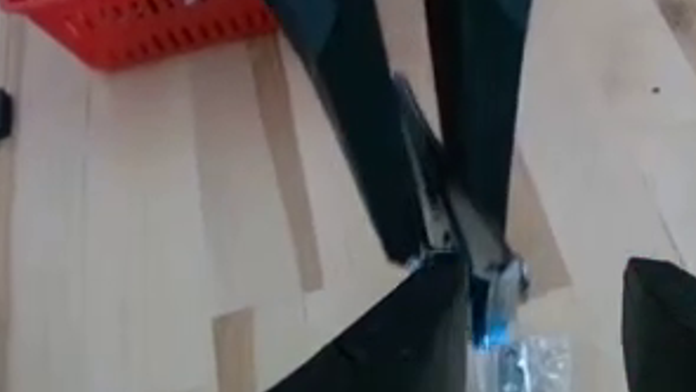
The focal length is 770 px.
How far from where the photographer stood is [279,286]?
30.5 centimetres

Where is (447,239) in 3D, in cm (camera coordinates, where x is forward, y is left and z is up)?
(12.9, -1.7, -0.7)

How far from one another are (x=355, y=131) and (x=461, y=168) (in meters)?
0.02

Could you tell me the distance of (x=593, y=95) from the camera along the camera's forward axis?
32.4cm

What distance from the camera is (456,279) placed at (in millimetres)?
94

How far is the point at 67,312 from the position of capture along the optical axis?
31.5cm

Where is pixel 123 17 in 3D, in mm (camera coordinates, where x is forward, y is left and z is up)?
(339, 93, 76)

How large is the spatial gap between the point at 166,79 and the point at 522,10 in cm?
27.4

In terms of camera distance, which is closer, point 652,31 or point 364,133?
point 364,133

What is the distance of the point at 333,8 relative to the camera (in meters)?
0.12

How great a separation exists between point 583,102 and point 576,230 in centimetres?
6.4

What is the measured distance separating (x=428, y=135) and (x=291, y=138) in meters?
0.21

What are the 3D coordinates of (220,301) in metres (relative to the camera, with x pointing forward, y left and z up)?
(0.306, 0.047, -0.039)

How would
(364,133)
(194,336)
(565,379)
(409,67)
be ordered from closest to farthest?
1. (364,133)
2. (565,379)
3. (194,336)
4. (409,67)

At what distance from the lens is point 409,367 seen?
71 mm

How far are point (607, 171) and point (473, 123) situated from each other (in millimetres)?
201

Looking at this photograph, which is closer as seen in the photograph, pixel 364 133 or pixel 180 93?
pixel 364 133

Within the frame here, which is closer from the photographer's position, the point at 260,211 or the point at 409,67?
the point at 260,211

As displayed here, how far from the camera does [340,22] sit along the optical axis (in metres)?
0.12

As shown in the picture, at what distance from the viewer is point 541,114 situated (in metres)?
0.32

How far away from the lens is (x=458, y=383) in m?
0.09

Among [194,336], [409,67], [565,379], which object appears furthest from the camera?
[409,67]

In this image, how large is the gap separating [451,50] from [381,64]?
0.52 inches
